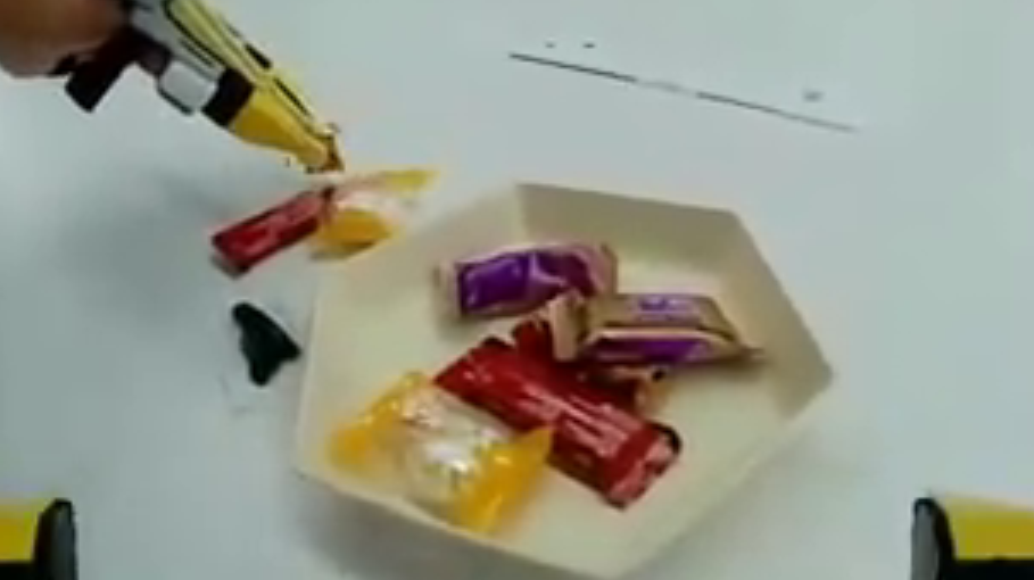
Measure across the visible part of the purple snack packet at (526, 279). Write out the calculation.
True span ≈ 7.6 cm
Edges: (447, 295), (611, 262)
Apparent span = √((611 − 447)² + (295 − 262)²) = 167 px
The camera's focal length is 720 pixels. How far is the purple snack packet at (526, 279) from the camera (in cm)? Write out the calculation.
Distance = focal length × true span ÷ apparent span = 720 × 7.6 ÷ 167 = 32.8 cm
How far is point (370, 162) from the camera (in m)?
0.482
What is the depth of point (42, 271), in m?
0.412
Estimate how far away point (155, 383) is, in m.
0.317
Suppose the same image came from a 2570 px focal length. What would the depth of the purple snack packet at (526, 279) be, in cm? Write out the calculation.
Distance = focal length × true span ÷ apparent span = 2570 × 7.6 ÷ 167 = 117.0 cm
